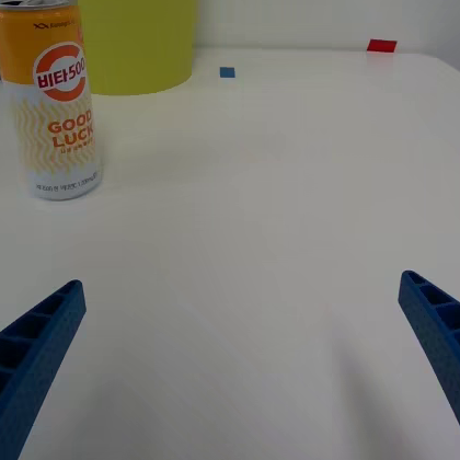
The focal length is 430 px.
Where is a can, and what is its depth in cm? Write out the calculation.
Pixel: (38, 47)
Endpoints: (10, 99), (88, 85)
Size in pixels = √((88 - 10)² + (99 - 85)²) = 79 px
Real size ≈ 4.6 cm
Depth = focal length · real size / size in pixels = 430 · 4.6 / 79 = 25.0 cm
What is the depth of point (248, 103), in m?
0.466
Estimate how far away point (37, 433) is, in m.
0.170
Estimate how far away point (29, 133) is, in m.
0.270
